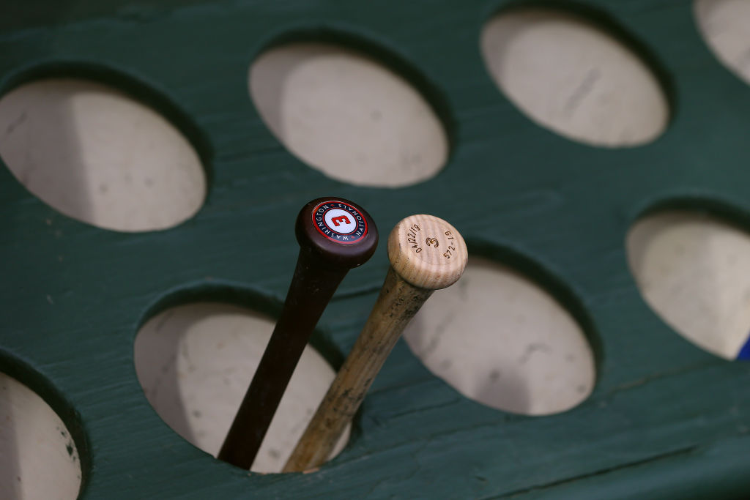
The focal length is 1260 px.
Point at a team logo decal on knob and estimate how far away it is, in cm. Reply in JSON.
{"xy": [340, 222], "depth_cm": 76.5}
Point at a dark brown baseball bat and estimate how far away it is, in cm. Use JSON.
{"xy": [302, 312], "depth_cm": 79.8}
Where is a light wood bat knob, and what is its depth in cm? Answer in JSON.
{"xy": [427, 252], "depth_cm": 76.7}
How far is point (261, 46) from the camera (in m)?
1.130
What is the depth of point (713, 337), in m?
1.140
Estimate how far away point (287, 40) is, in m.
1.160
